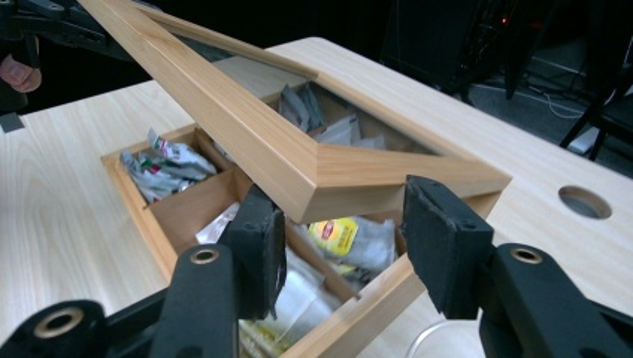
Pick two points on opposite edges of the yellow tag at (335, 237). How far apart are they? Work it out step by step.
Real span ~ 3.0 cm
Endpoints: (312, 237), (354, 237)
Apparent span = 354 - 312 = 42 px
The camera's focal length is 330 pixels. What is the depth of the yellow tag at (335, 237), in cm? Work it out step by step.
Depth = focal length * real span / apparent span = 330 * 3.0 / 42 = 23.6 cm
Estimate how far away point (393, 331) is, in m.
0.24
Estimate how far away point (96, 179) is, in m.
0.35
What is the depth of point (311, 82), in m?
0.37
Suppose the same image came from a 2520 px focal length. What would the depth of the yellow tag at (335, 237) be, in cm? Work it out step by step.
Depth = focal length * real span / apparent span = 2520 * 3.0 / 42 = 180.0 cm
